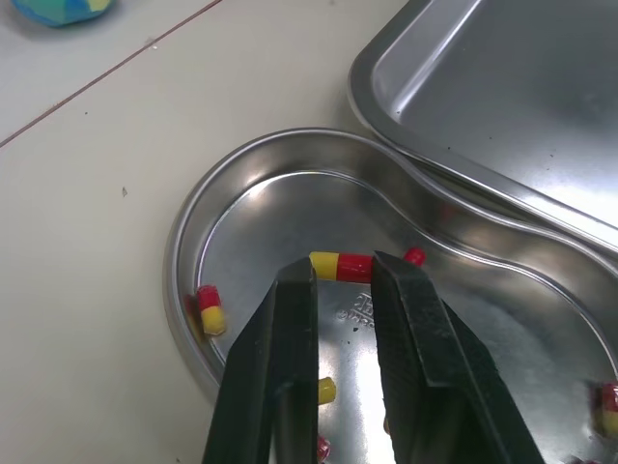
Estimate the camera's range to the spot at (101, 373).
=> 12.9 centimeters
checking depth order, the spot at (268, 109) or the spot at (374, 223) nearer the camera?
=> The spot at (374, 223)
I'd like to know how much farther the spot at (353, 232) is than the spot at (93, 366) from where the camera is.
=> 3.1 centimeters
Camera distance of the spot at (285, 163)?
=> 17.0 centimeters
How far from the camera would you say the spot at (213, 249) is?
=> 15.2 centimeters
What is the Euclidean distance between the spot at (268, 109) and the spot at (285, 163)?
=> 4.2 centimeters
